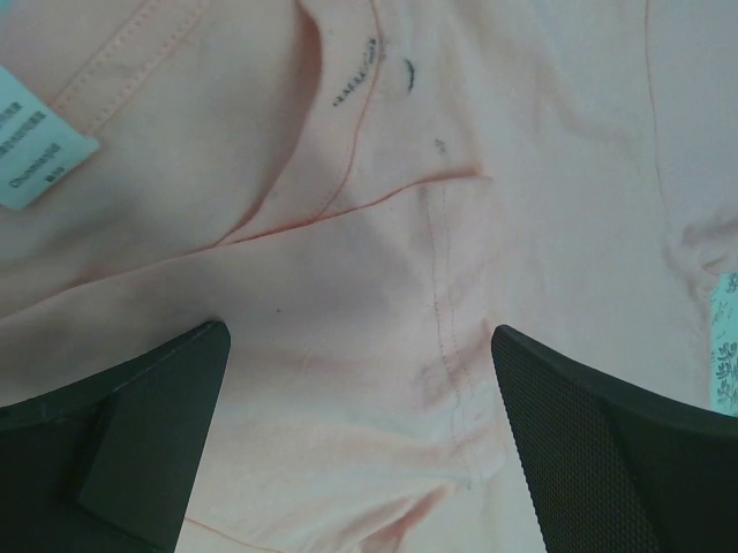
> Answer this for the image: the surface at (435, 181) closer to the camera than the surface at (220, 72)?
No
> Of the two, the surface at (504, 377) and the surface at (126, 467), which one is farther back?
The surface at (504, 377)
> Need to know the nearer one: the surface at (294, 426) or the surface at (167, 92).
The surface at (167, 92)
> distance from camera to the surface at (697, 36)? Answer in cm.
19.6 cm
